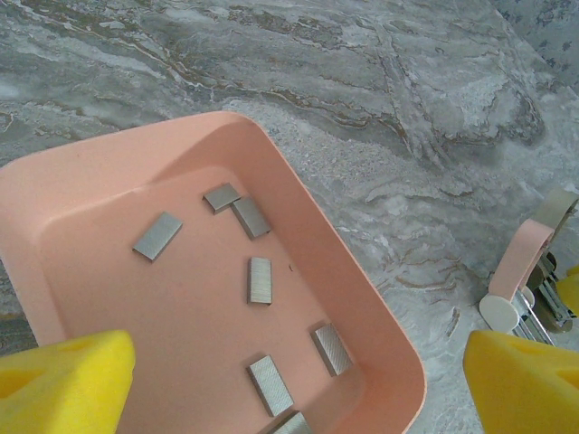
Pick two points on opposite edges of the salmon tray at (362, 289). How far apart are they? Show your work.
Physical size ≈ 15.3 cm
Edges: (8, 273), (364, 273)
Size in the image = 364 - 8 = 356 px
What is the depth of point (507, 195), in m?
0.334
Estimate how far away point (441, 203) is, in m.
0.294
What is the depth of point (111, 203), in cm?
19.2
